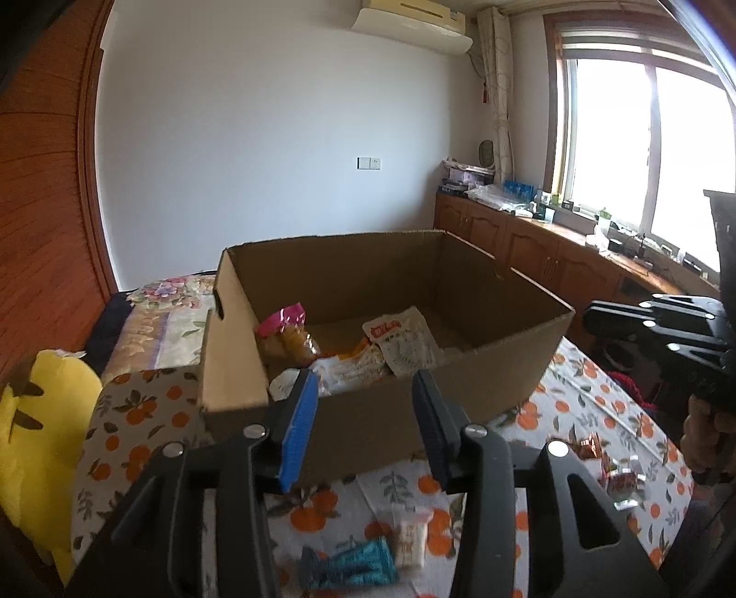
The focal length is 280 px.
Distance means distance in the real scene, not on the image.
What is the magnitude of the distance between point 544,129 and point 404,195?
46.76 inches

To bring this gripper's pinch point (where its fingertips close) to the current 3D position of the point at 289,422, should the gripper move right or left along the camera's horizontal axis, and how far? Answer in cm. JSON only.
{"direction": "left", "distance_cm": 2.4}

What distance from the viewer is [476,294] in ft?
1.127

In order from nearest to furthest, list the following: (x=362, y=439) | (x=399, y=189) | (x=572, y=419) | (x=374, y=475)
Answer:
(x=362, y=439) → (x=374, y=475) → (x=572, y=419) → (x=399, y=189)

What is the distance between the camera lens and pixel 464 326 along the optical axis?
372mm

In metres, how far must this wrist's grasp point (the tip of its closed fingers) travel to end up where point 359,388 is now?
0.007

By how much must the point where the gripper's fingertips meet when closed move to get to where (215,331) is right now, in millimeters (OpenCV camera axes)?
(-104, -17, 44)

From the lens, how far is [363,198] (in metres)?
1.913

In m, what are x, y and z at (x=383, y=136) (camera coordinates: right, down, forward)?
(0.121, -1.175, 1.721)

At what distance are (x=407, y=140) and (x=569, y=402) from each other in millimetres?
2014

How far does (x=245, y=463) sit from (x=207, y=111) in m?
1.933

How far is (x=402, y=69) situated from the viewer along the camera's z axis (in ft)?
4.856

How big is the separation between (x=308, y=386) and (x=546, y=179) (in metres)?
2.041

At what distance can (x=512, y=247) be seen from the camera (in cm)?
149.2

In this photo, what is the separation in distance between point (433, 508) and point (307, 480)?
10.1 cm

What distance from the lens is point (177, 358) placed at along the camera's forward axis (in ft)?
2.035

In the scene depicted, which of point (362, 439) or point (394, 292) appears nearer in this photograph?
point (362, 439)

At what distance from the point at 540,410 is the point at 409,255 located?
0.262 metres

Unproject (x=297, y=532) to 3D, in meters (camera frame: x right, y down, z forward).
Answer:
(-0.050, 0.167, 0.153)

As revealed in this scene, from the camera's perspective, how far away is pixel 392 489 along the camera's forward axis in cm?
19.3

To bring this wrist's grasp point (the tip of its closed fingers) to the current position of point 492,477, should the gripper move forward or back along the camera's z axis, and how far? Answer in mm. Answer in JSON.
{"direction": "back", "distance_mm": 76}

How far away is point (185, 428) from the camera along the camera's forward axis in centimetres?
21.7

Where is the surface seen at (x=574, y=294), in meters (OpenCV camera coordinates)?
(1.045, -0.053, 1.134)

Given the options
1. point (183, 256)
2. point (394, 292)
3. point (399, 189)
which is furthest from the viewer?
point (399, 189)

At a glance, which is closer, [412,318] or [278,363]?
[278,363]

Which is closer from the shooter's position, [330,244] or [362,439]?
[362,439]

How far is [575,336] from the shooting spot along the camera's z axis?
1150 millimetres
